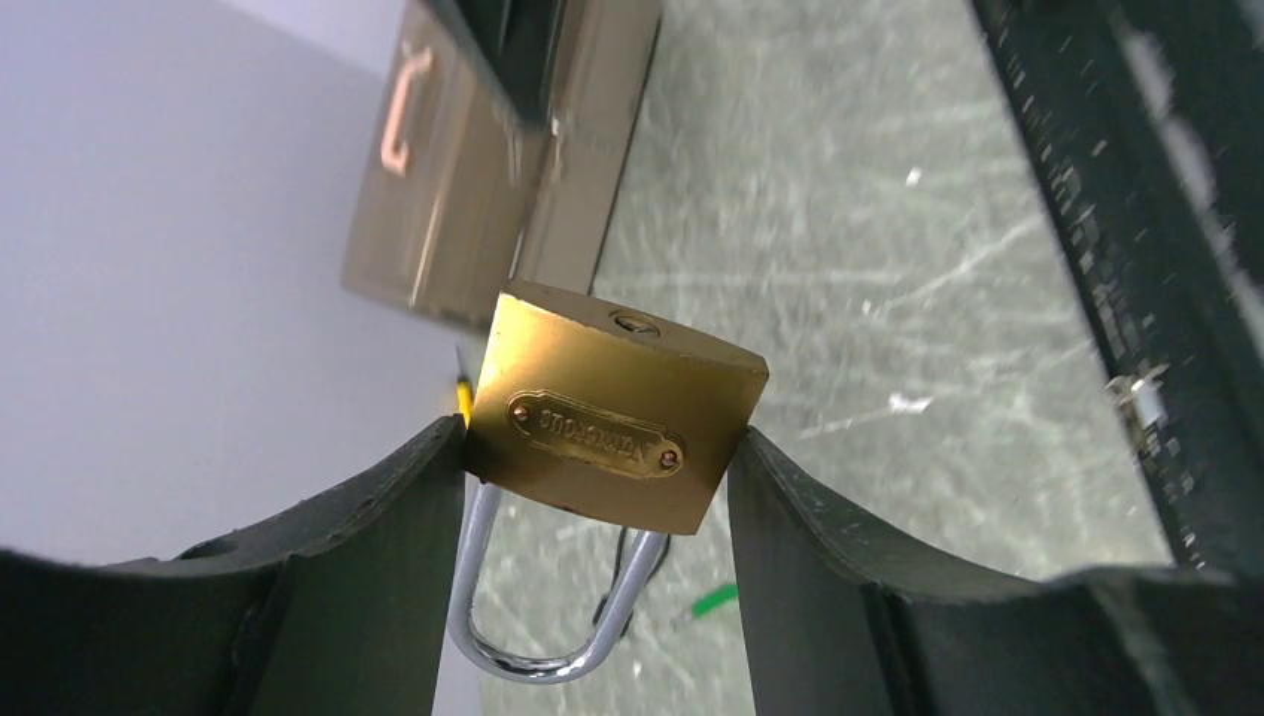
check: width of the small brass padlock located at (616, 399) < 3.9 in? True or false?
True.

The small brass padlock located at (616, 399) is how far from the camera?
5.2 in.

